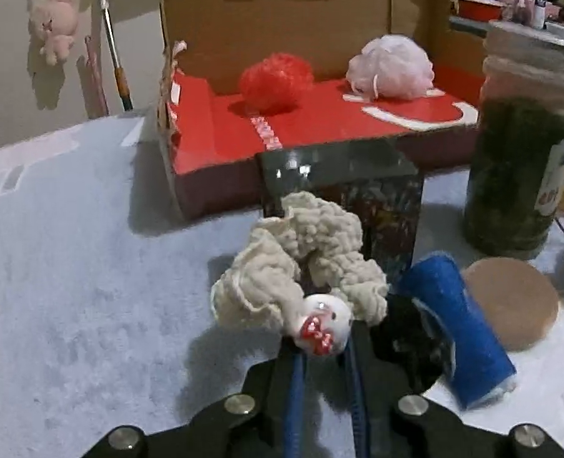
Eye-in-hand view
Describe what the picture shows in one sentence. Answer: A gripper is at a cream knitted loop with a white and red bead, with a dark box, a blue roll, a jar and an open red-lined cardboard box holding two fluffy puffs behind it.
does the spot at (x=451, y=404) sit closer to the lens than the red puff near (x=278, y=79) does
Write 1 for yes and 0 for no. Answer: 1
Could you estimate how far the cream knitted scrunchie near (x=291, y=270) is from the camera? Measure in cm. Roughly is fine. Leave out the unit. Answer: 12
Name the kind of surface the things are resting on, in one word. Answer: Table
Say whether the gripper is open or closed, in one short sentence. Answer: The gripper is partly open.
